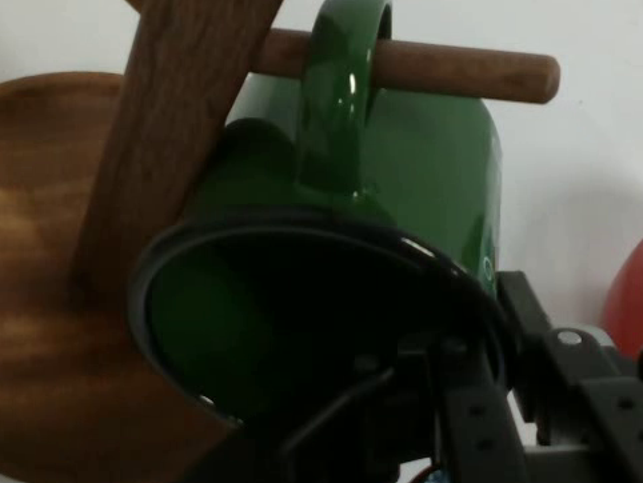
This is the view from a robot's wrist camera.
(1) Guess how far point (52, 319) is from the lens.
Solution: approximately 26.4 centimeters
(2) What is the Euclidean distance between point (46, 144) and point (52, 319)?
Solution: approximately 6.6 centimeters
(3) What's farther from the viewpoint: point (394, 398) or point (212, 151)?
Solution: point (212, 151)
